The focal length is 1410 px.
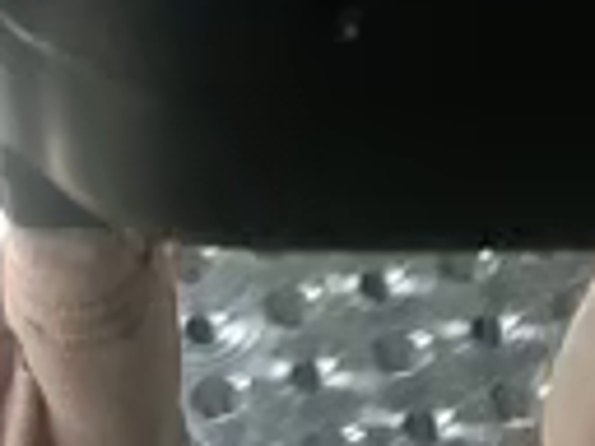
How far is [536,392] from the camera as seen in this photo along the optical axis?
206 millimetres

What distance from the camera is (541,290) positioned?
219mm

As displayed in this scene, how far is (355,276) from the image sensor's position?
0.738 feet

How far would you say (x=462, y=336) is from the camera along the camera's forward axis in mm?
214

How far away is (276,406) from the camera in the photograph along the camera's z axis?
0.687 feet

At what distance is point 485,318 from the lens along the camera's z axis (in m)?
0.217

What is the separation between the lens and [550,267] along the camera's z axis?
0.222m

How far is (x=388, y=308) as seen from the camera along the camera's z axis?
22.0 centimetres

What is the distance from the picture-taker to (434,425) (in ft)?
0.669
